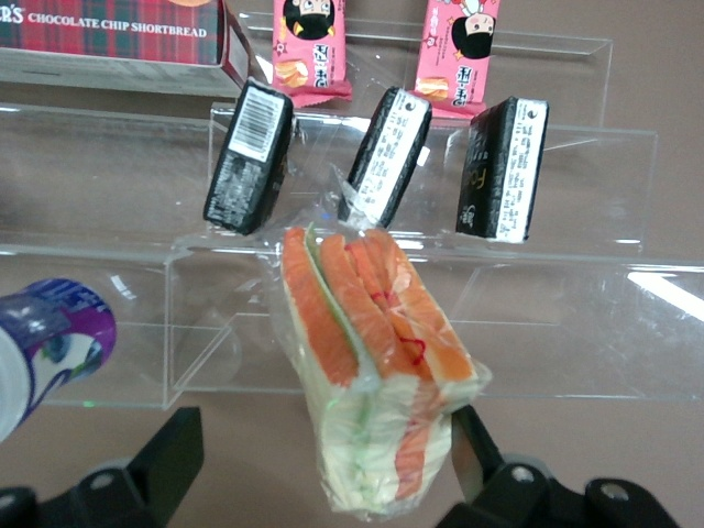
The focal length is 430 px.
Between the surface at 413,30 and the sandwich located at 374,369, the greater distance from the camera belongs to the surface at 413,30.
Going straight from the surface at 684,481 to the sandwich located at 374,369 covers 453 millimetres.
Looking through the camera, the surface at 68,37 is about 229 millimetres away.
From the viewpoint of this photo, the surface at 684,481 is 404 millimetres away.
